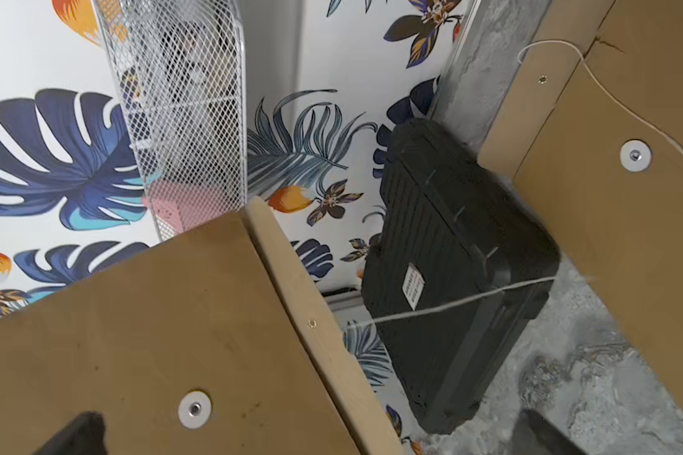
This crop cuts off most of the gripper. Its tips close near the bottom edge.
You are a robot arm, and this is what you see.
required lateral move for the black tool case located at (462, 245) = Right.
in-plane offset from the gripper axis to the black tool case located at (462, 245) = 17 cm to the right, then 16 cm down.
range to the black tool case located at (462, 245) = 47 cm.
